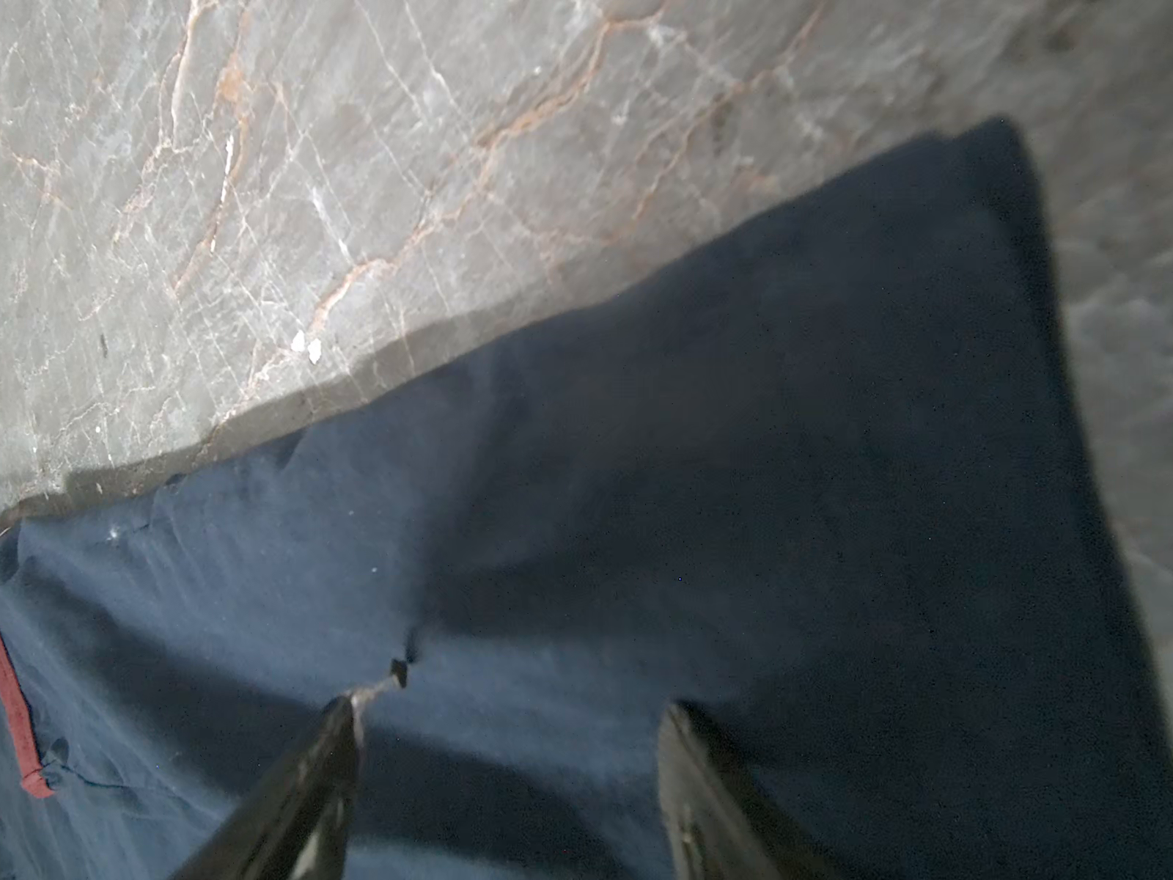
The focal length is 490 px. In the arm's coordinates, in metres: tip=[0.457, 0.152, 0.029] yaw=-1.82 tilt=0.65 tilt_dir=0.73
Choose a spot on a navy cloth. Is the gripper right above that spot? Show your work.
Navy cloth: pixel (744, 493)
Going straight down, the gripper lands at: (542, 685)
Offset right in the image ≈ 0.037 m
Offset up in the image ≈ 0.044 m
Image right, in the arm's axes = (cos(yaw), sin(yaw)) = (cos(-1.82), sin(-1.82)) = (-0.247, -0.969)
Image up, in the arm's axes = (-sin(yaw), cos(yaw)) = (0.969, -0.247)
Move = offset right · image right + offset up · image up = 0.037 · (-0.247, -0.969) + 0.044 · (0.969, -0.247) = (0.033, -0.047) m
New position = tip + move = (0.457, 0.152) + (0.033, -0.047) = (0.490, 0.105) m
Distance to move = √(0.033² + (-0.047)²) = 0.057 m
Lined up (within 0.02 m)? 0.057 ≥ 0.02, so no
